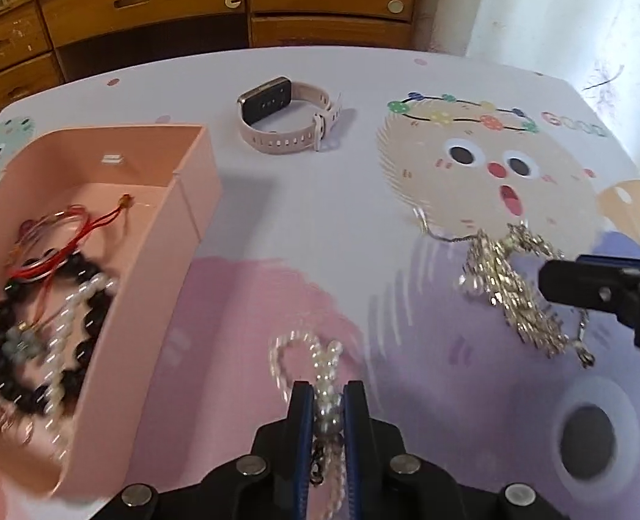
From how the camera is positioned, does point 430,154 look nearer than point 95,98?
Yes

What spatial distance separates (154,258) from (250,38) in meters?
0.738

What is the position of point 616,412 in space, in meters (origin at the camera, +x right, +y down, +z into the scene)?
(0.159, 0.078, 0.144)

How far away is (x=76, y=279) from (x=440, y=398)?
0.634 ft

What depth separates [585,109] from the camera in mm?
312

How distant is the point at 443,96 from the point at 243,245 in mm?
214

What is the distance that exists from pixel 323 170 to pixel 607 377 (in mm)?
205

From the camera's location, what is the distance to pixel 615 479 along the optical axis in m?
0.123

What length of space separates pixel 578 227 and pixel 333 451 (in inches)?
8.45

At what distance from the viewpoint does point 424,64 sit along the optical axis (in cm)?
31.7

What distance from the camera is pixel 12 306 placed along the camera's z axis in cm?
15.8

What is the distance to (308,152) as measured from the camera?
23.5 cm

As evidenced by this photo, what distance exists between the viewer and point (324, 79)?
0.288m

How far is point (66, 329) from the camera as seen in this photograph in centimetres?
14.6

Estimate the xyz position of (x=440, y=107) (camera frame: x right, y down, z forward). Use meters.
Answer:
(0.094, -0.123, 0.274)

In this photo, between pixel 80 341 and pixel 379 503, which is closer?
pixel 379 503

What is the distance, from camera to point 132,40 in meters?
0.679

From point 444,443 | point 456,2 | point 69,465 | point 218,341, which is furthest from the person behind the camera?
point 456,2

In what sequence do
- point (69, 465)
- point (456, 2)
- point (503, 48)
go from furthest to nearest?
point (456, 2)
point (503, 48)
point (69, 465)

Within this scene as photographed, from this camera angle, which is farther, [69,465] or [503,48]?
[503,48]

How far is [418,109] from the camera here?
270mm

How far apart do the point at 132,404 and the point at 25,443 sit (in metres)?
0.073

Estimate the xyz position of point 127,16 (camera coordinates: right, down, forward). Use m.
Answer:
(-0.421, -0.542, 0.620)
